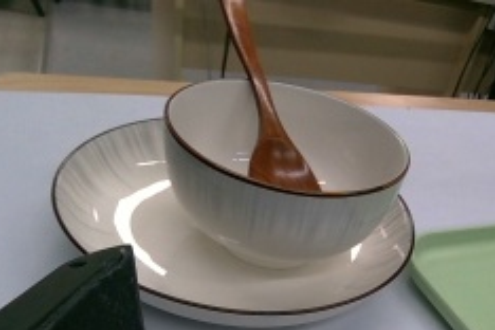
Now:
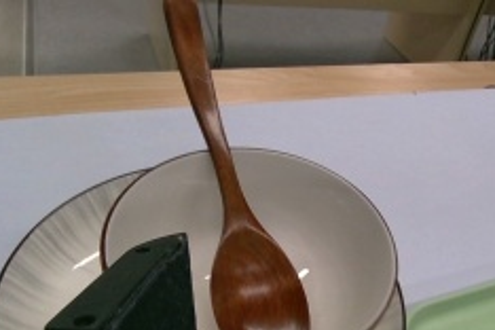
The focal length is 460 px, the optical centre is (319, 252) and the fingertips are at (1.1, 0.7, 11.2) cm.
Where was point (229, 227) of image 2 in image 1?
[264, 135]
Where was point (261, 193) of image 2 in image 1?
[291, 121]
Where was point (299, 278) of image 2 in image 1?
[318, 183]
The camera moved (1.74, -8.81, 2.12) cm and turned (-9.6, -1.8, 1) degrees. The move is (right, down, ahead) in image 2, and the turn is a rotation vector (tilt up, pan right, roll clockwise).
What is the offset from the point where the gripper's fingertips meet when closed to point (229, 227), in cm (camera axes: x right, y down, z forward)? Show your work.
In image 1: (264, 135)
Lens distortion: small
With the camera's turn undone = (264, 135) rotated by (9.6, 1.8, -1) degrees = (273, 50)
Parallax in y = 50 - 227 = -177 px
Pixels from centre = 50 - 252 = -202 px
Depth = (focal length * move down - pixels from centre * move ahead) / parallax = (460 * (-8.81) - (-202) * 2.12) / (-177) = (-4052.6 - (-428.24)) / (-177) = -3624.36 / (-177) = 20.5 cm
Right of the camera = (x - centre x) * depth / focal length = (229 - 319) * 20.5 / 460 = -4.0 cm
Down from the camera = (y - centre y) * depth / focal length = (227 - 252) * 20.5 / 460 = -1.1 cm
Offset = (right, down, depth) - fingertips = (-4.0, -1.1, 20.5) - (1.1, 0.7, 11.2) = (-5.1, -1.8, 9.3) cm
Is that point where the fingertips would close? no
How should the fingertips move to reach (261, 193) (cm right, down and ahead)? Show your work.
In image 1: (291, 121)
Lens distortion: small
With the camera's turn undone = (291, 121) rotated by (9.6, 1.8, -1) degrees = (301, 33)
Parallax in y = 33 - 193 = -160 px
Pixels from centre = 33 - 252 = -219 px
Depth = (focal length * move down - pixels from centre * move ahead) / parallax = (460 * (-8.81) - (-219) * 2.12) / (-160) = (-4052.6 - (-464.28)) / (-160) = -3588.32 / (-160) = 22.4 cm
Right of the camera = (x - centre x) * depth / focal length = (261 - 319) * 22.4 / 460 = -2.8 cm
Down from the camera = (y - centre y) * depth / focal length = (193 - 252) * 22.4 / 460 = -2.9 cm
Offset = (right, down, depth) - fingertips = (-2.8, -2.9, 22.4) - (1.1, 0.7, 11.2) = (-3.9, -3.6, 11.2) cm
Is that point where the fingertips would close? no
